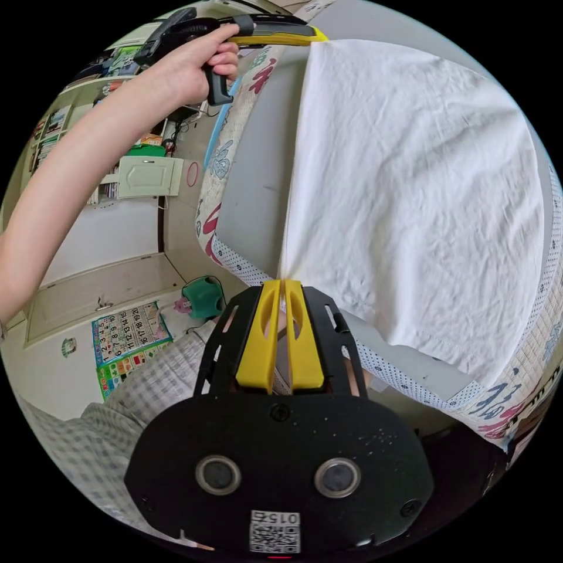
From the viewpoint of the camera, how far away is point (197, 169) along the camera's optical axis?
123.6cm

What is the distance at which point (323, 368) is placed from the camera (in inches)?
2.52

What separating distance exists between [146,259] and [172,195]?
46.44 inches

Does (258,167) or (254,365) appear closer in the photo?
(254,365)

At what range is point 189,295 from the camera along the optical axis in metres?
1.28

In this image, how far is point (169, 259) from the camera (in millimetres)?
2169

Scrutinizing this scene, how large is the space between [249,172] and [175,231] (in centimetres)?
212.8

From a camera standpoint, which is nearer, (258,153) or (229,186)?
(258,153)

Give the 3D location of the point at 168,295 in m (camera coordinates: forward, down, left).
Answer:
(1.631, 0.097, 1.331)

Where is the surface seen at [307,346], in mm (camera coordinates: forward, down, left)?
(73, 27, -11)

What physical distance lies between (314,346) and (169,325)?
5.662 ft

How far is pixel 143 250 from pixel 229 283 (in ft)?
6.60

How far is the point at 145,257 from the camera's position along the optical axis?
2.11 meters

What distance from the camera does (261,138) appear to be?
22.1 centimetres

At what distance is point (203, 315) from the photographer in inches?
53.89

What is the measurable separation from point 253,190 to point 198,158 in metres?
1.62

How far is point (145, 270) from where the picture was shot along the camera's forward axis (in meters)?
1.89

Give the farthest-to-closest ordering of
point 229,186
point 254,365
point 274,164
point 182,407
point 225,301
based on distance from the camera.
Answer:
point 225,301 → point 229,186 → point 274,164 → point 254,365 → point 182,407

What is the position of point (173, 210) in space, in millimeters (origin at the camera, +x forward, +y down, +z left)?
(1739, -992, 1438)

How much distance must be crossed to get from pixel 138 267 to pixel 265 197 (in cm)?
269.7

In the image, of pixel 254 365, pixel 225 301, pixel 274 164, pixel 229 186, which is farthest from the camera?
pixel 225 301

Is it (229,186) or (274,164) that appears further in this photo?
(229,186)

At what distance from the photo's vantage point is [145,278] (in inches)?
69.88
